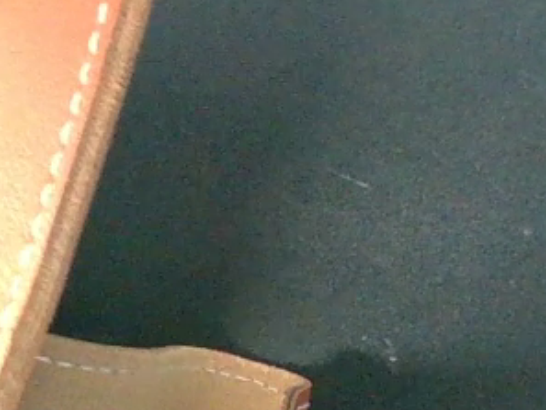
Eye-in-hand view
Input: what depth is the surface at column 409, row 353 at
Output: Approx. 4.1 inches.
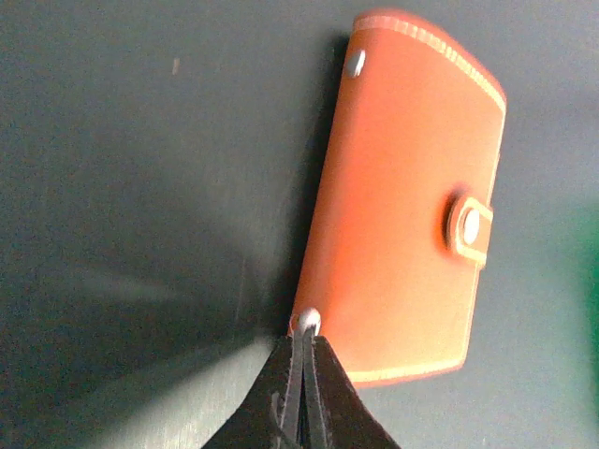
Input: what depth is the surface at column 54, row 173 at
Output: Approx. 2.8 inches.
